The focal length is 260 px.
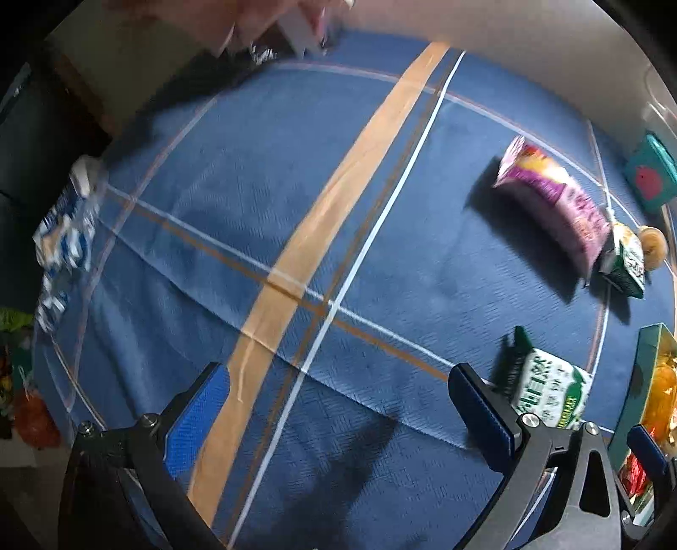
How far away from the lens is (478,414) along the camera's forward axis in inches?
2.98

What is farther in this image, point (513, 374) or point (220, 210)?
point (220, 210)

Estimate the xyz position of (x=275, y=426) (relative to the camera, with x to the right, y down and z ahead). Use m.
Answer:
(-0.036, 0.081, 0.136)

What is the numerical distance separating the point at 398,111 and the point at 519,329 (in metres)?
0.192

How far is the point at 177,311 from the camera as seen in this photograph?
0.161m

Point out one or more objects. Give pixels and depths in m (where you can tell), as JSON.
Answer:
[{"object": "purple bag", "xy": [554, 203]}, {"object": "crumpled blue-and-white wrapper", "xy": [63, 228]}, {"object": "biscuit pack", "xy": [546, 391], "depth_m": 0.099}]

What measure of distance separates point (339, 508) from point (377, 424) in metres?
0.064

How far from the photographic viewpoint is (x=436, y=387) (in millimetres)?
131

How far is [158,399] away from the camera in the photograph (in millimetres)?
147

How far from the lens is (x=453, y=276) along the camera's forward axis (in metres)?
0.144

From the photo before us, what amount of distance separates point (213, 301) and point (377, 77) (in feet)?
0.843

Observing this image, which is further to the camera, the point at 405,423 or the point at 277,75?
the point at 277,75

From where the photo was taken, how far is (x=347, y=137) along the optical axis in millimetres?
178

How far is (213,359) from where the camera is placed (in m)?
0.150

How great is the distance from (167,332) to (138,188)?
17.1 cm

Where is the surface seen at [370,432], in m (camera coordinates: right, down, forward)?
(0.020, 0.080, 0.130)

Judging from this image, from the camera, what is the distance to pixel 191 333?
15.5 cm
